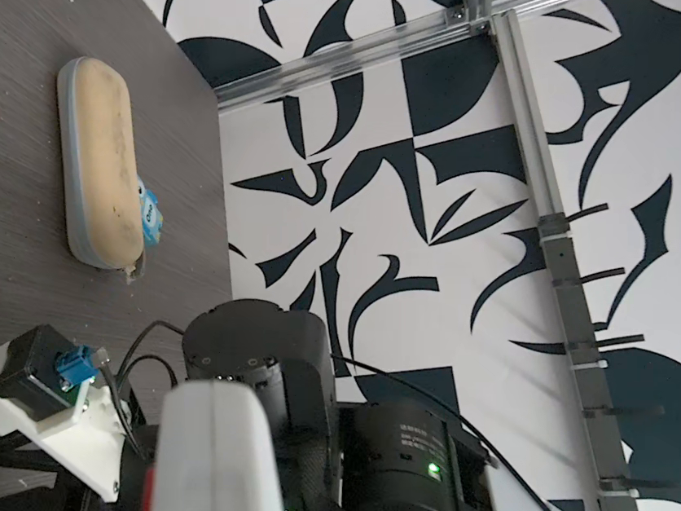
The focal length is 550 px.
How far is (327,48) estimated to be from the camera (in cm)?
92.8

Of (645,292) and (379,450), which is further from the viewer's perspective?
(645,292)

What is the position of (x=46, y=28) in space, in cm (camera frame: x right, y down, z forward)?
(-26.5, -19.6, 45.5)

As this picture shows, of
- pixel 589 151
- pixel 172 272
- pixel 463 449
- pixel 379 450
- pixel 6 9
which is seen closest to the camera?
pixel 379 450

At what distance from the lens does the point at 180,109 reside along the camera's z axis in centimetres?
74.0

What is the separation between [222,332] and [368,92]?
2.424ft

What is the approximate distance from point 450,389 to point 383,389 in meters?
0.088

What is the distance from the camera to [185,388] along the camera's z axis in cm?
8.7

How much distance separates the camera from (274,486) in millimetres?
77

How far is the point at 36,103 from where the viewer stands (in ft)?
1.380

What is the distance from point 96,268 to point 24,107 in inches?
5.74

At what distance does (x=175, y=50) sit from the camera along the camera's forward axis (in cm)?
75.7

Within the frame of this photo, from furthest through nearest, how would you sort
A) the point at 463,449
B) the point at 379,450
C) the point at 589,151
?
the point at 589,151, the point at 463,449, the point at 379,450

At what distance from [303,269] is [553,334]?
34.6 centimetres

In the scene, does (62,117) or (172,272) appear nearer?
(62,117)

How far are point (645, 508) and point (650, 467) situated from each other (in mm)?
46

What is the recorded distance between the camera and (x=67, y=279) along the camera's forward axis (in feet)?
1.396

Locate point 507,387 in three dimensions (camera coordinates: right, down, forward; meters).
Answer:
(0.209, 0.165, 0.798)

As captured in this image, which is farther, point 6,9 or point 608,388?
point 608,388

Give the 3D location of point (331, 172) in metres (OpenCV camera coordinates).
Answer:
(-0.022, -0.125, 0.912)

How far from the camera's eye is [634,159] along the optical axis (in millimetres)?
840

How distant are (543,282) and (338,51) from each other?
17.73 inches

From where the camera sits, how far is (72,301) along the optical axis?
427 millimetres
